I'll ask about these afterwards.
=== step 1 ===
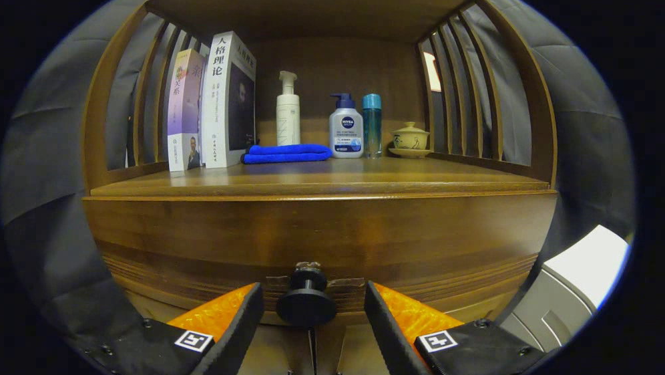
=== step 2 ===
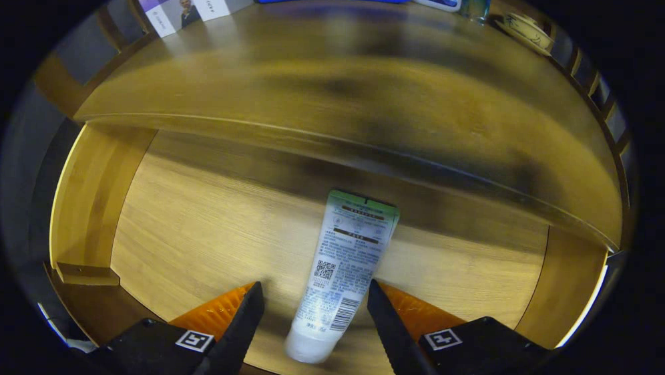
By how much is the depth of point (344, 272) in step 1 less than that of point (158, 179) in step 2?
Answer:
3.6 centimetres
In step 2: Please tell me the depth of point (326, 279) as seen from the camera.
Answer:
approx. 14.0 centimetres
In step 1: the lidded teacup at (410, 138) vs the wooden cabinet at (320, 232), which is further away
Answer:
the lidded teacup
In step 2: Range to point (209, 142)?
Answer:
approx. 20.2 centimetres
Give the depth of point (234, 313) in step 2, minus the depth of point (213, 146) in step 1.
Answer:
-18.3 centimetres
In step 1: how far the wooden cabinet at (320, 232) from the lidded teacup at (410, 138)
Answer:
approx. 32.8 centimetres
